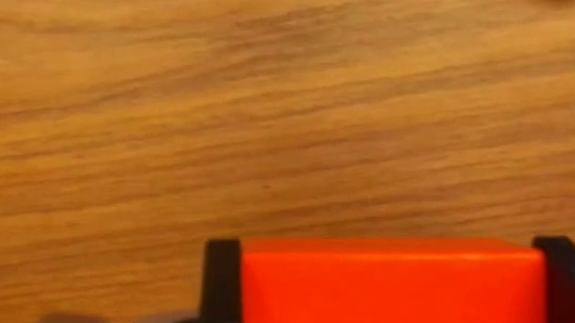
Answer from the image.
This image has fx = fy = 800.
If you measured from the camera, would the surface at [162, 108] or the surface at [404, 256] be closer? Answer: the surface at [404, 256]
I need to know if the surface at [412, 164] is closer than 10 centimetres to the camera. Yes or no? Answer: no
How far is the surface at [394, 253] from me, looking through this camera? Spell it out. Answer: sixteen centimetres
